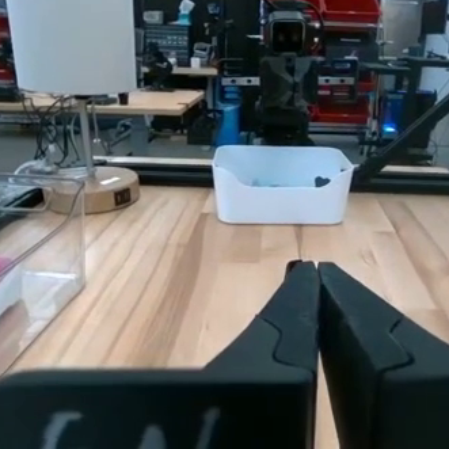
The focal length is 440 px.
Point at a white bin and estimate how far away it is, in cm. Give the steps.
Location: (267, 193)
Edge pixels: (214, 184), (348, 186)
Apparent size = √((348 - 214)² + (186 - 184)²) = 134 px
Physical size ≈ 18.4 cm
Depth = focal length × physical size / apparent size = 440 × 18.4 / 134 = 60.4 cm
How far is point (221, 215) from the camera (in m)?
0.617
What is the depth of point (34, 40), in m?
0.545
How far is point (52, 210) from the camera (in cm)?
63.5
